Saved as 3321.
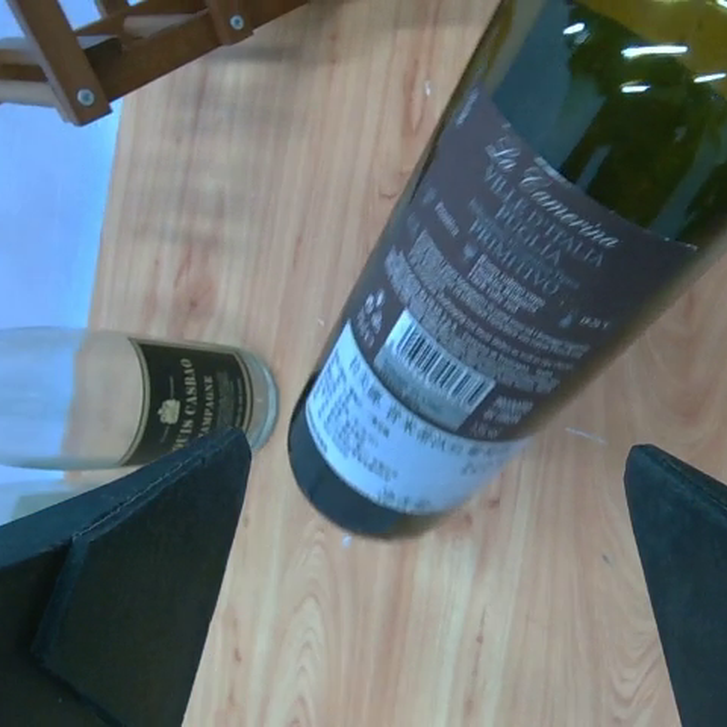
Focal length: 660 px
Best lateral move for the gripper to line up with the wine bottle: right.
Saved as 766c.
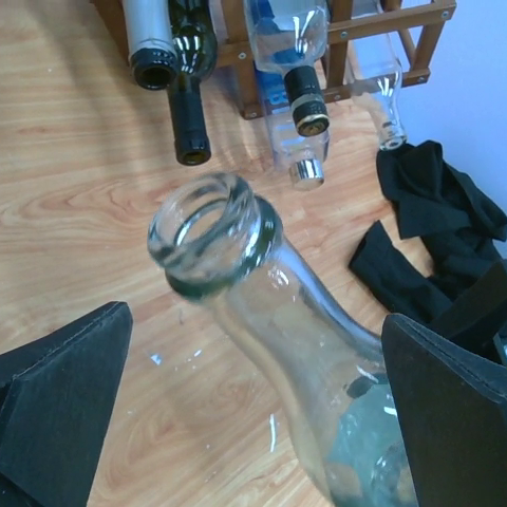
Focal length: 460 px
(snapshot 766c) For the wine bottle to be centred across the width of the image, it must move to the right.
